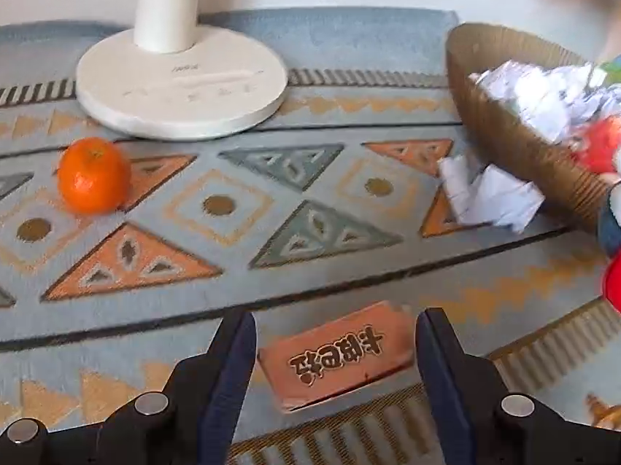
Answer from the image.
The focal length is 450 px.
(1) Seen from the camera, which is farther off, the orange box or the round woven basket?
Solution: the round woven basket
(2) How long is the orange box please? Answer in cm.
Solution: 3.9 cm
